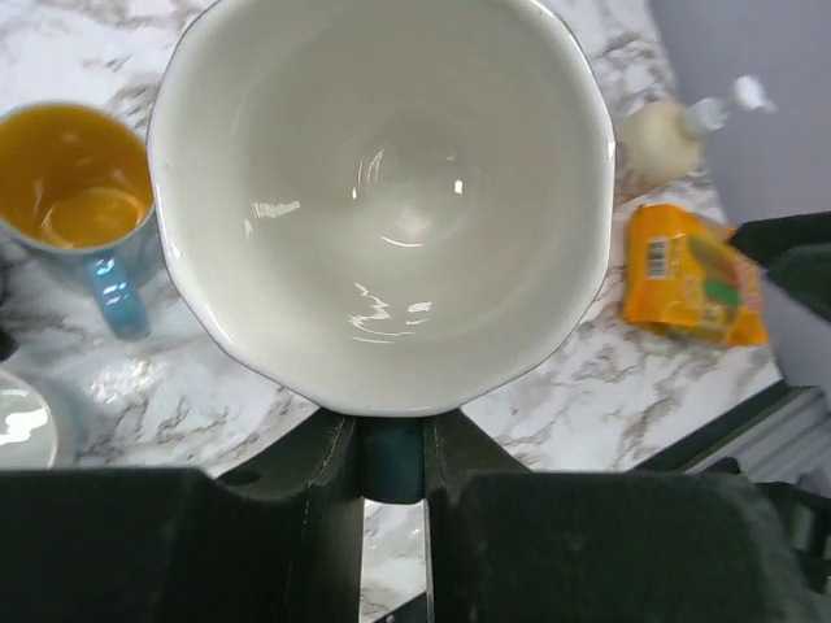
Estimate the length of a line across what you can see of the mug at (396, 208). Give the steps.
Physical size ≈ 7.7 cm
Opposite edges: (157, 208), (610, 208)
Size in the image = 610 - 157 = 453 px
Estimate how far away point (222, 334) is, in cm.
9.0
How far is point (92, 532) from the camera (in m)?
0.031
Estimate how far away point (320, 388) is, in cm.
9.7
